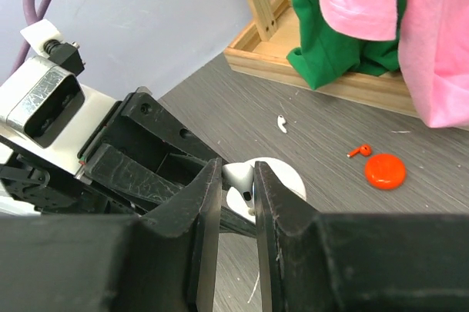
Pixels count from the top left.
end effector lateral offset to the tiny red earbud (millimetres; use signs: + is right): 174
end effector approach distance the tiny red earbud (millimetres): 168
